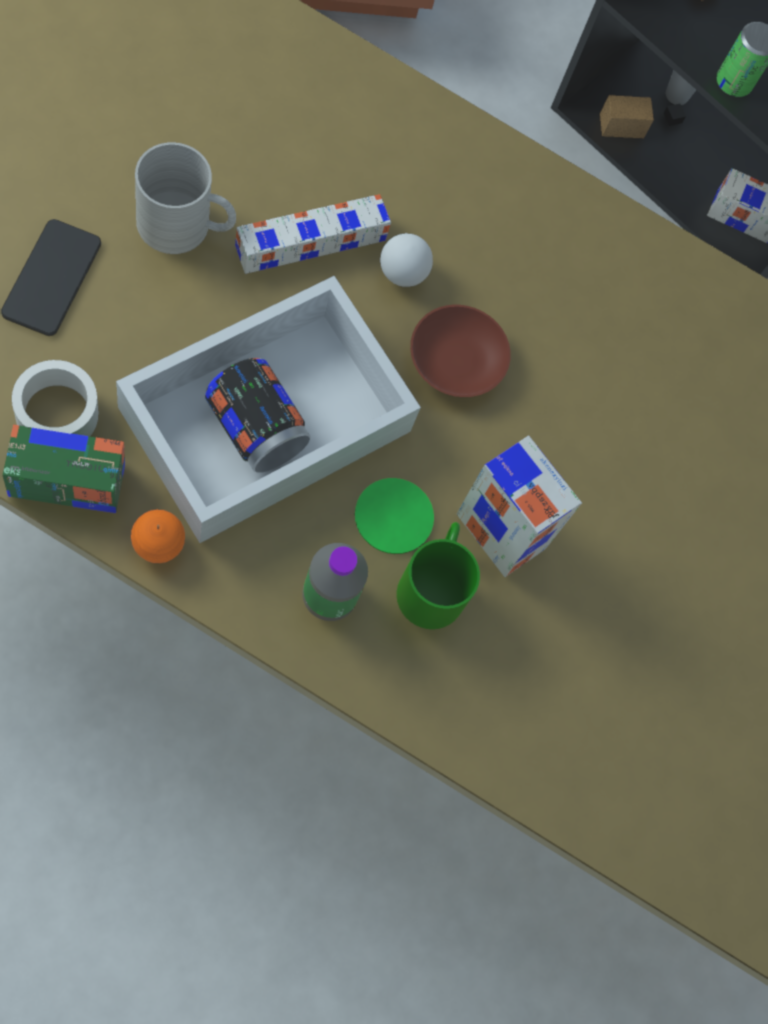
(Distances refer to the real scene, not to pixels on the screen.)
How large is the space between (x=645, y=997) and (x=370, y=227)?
128.7 centimetres

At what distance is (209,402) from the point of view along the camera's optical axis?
175.5 centimetres

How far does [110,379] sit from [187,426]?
11.2 cm

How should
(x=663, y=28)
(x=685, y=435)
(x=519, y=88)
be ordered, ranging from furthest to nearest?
(x=519, y=88) > (x=663, y=28) > (x=685, y=435)

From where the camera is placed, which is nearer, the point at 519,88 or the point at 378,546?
the point at 378,546

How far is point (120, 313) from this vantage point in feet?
6.01

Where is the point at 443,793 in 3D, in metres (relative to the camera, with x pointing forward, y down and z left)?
(2.381, 0.456, -0.096)

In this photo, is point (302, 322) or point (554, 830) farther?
point (302, 322)

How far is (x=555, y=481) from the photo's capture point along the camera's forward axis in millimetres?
1655

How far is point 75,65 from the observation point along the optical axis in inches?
76.43

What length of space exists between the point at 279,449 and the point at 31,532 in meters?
0.84

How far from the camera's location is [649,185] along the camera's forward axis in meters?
2.82

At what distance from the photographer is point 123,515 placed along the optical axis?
5.720 feet

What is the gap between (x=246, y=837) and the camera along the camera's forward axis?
91.04 inches

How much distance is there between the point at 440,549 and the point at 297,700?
29.75 inches

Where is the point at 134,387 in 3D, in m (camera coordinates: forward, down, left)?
(1.728, -0.146, 0.293)

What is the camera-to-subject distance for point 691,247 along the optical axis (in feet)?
6.51

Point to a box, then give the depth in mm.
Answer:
(64, 468), 1677 mm
